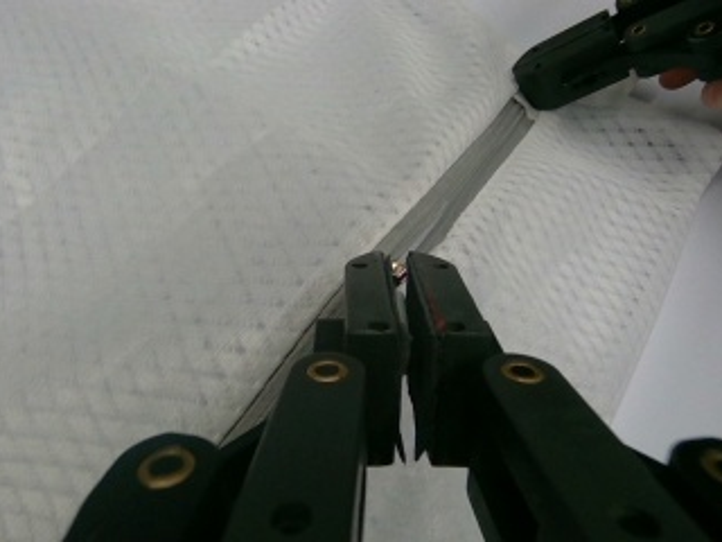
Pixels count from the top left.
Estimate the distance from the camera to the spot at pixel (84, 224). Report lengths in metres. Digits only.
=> 0.164
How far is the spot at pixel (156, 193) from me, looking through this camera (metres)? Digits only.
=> 0.173
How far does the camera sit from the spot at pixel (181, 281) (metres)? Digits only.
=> 0.154
